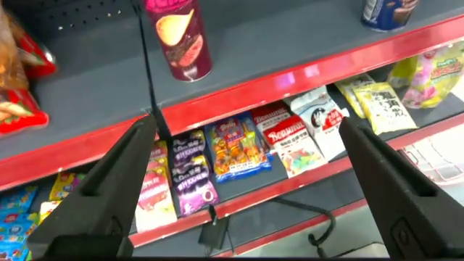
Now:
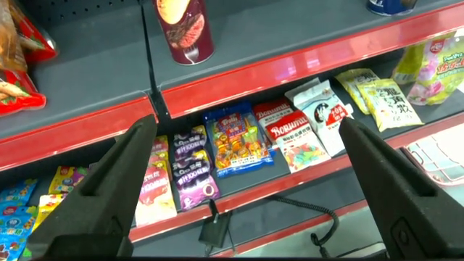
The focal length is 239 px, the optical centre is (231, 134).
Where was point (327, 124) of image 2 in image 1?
[323, 129]
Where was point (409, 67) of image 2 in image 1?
[404, 71]
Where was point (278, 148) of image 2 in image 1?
[276, 153]
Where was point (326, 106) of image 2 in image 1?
[323, 110]
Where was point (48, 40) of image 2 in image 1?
[48, 55]
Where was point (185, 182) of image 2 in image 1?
[185, 187]
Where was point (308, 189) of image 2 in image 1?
[305, 192]
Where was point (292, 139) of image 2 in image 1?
[289, 144]
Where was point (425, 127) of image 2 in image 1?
[419, 131]
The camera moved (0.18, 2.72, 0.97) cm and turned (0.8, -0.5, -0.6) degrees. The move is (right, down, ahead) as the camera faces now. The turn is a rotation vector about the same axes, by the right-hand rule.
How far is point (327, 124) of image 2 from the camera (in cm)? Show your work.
Same point in image 1: (323, 129)
Lens distortion: small
With the camera's turn undone = (323, 129) rotated by (-0.8, 0.5, 0.6) degrees = (325, 133)
Disparity in y = 133 - 124 = 9 px, too small to triangulate
Depth by eye ≈ 70.7 cm
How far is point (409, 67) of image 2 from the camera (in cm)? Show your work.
Same point in image 1: (404, 71)
Lens distortion: small
With the camera's turn undone = (404, 71) rotated by (-0.8, 0.5, 0.6) degrees = (407, 76)
Disparity in y = 76 - 67 = 9 px, too small to triangulate
Depth by eye ≈ 73.8 cm
